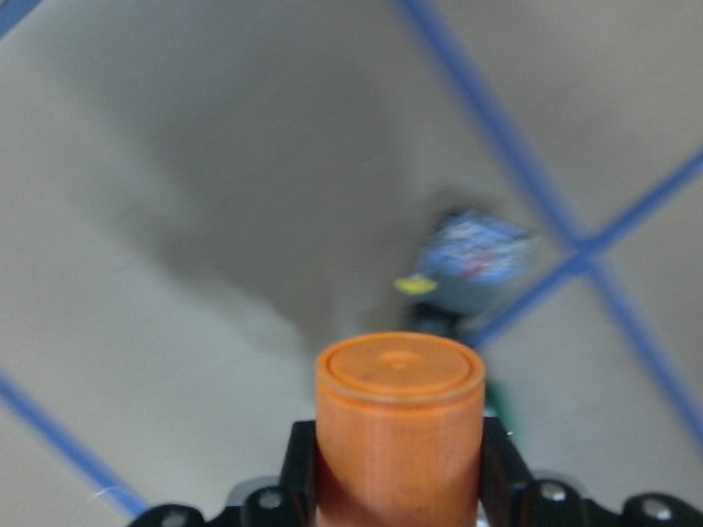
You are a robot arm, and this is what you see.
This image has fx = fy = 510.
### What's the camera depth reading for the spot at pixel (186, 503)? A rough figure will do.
24 cm.

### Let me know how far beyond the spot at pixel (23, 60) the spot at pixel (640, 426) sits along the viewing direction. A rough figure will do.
6 cm.

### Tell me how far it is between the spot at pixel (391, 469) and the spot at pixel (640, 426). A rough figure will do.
19 cm.

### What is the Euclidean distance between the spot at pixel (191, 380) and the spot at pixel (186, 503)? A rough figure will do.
6 cm.

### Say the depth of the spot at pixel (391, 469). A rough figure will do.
12 cm.

